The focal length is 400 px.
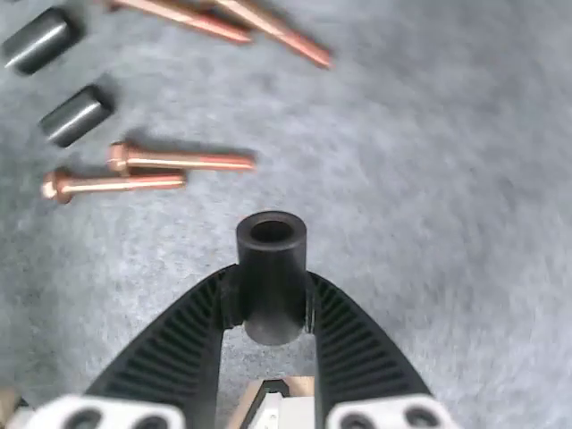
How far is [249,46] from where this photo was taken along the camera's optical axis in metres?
0.205

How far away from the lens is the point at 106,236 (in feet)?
0.794

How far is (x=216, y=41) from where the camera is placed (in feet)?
0.672

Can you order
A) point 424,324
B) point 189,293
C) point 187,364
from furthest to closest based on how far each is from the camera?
point 424,324, point 189,293, point 187,364

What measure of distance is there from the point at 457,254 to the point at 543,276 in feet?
0.183

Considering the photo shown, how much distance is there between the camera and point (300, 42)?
0.197 metres

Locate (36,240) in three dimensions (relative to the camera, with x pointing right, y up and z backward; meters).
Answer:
(-0.156, -0.016, -0.244)

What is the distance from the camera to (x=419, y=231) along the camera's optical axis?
237mm

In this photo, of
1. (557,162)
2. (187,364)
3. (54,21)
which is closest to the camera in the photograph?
(187,364)

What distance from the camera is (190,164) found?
0.217 m

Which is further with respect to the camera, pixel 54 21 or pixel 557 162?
pixel 557 162

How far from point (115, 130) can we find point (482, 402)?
29.0cm

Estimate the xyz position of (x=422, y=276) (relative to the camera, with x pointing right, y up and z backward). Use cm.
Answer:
(7.8, -3.8, -24.7)

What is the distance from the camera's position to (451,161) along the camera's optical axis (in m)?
0.223

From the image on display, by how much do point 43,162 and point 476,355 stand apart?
0.289 metres

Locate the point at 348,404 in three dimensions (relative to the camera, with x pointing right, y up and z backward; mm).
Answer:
(10, -37, -79)

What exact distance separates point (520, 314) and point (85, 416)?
25.6 cm

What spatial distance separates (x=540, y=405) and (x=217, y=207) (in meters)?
0.255

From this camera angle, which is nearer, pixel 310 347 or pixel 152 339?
pixel 152 339

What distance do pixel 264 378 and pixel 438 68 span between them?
8.59 inches

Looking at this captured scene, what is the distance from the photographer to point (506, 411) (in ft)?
0.910

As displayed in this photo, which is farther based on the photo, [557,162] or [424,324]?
[424,324]

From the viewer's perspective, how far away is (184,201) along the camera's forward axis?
23.4cm
